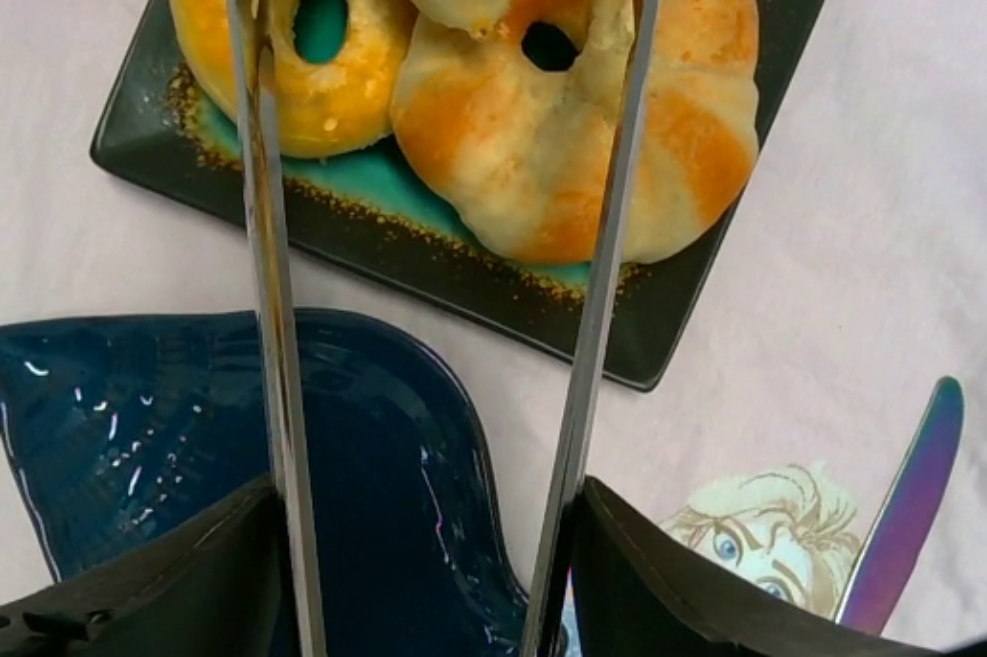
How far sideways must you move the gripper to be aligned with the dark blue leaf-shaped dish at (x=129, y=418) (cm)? left: 10.4 cm
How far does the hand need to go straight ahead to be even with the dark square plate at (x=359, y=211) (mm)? about 130 mm
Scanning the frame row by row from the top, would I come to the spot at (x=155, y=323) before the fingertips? yes
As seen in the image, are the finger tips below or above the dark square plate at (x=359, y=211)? below
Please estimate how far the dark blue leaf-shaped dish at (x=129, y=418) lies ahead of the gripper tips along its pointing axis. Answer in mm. about 71 mm
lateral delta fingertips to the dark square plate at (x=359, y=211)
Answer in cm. left: 2.9 cm
